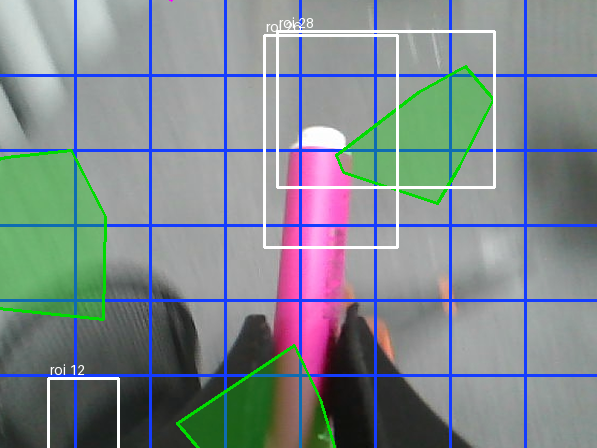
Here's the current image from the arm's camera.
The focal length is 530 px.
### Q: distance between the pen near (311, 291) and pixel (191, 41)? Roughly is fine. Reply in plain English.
Best guess: 54cm.

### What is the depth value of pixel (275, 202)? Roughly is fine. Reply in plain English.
The camera is 42cm from pixel (275, 202).

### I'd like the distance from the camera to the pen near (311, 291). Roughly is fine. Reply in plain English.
11cm or so.

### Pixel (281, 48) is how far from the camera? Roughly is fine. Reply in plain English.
57cm from the camera.

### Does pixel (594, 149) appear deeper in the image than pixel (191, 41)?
Nope.

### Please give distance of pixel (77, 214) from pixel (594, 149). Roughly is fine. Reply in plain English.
roughly 43cm

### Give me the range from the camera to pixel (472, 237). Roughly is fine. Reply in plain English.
39cm, roughly.

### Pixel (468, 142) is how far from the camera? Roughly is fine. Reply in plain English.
Estimated at 46cm.

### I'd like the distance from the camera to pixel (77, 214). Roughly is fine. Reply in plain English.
Looks like 41cm.

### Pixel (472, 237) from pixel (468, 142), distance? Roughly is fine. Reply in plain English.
Roughly 11cm in a straight line.

